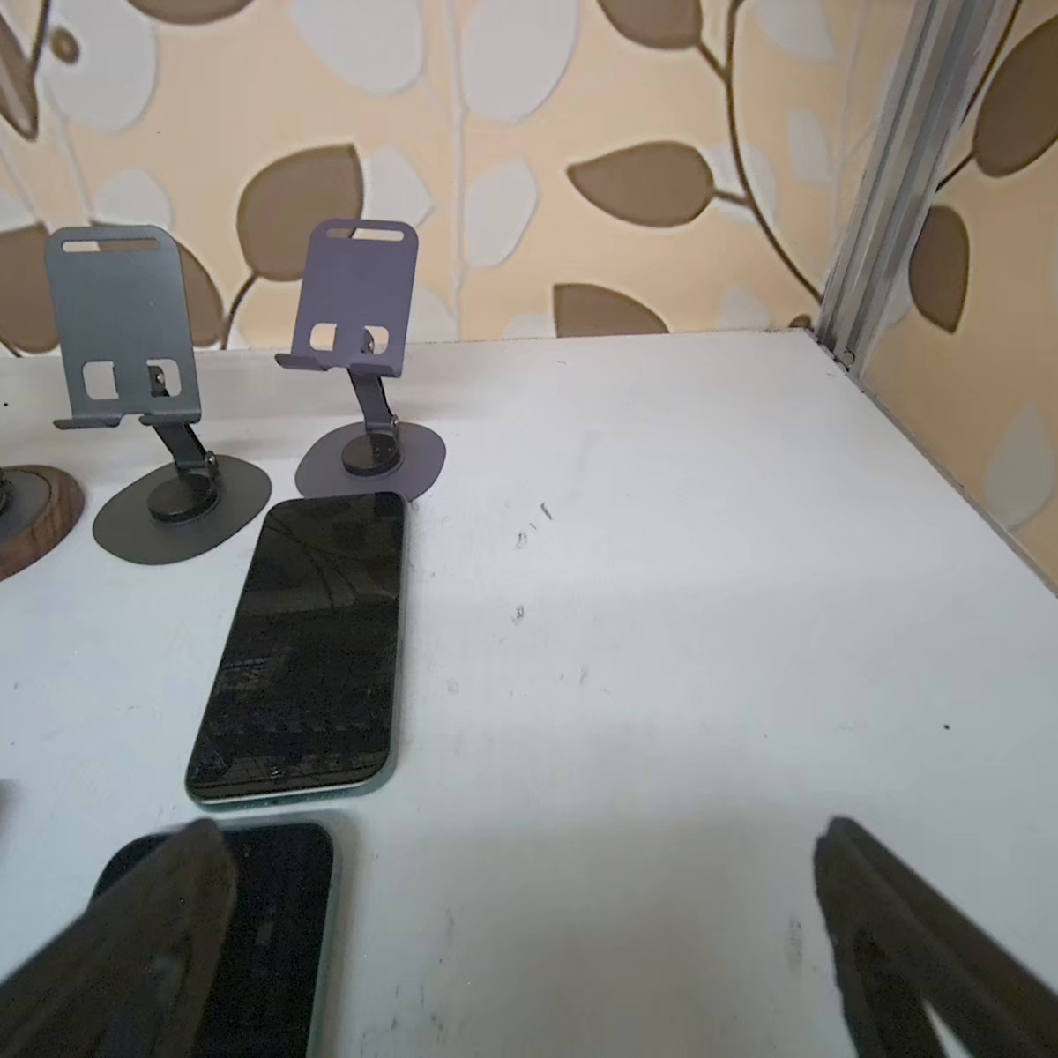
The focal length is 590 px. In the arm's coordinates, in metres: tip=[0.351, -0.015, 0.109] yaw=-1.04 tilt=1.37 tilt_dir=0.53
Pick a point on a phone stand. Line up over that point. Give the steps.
Phone stand: at (115, 270)
Spot straight below the gripper: (511, 1035)
Gap right in the image ≈ -0.179 m
Gap up in the image ≈ 0.232 m
Image right, in the arm's axes = (cos(yaw), sin(yaw)) = (cos(-1.04), sin(-1.04)) = (0.506, -0.862)
Image up, in the arm's axes = (-sin(yaw), cos(yaw)) = (0.862, 0.506)
Move = gap right × image right + gap up × image up = -0.179 × (0.506, -0.862) + 0.232 × (0.862, 0.506) = (0.109, 0.272) m
Goal = tip + move = (0.351, -0.015) + (0.109, 0.272) = (0.460, 0.257) m
Distance to move = √(0.109² + 0.272²) = 0.293 m
Lined up before moving (within 0.02 m)? 0.293 ≥ 0.02, so no
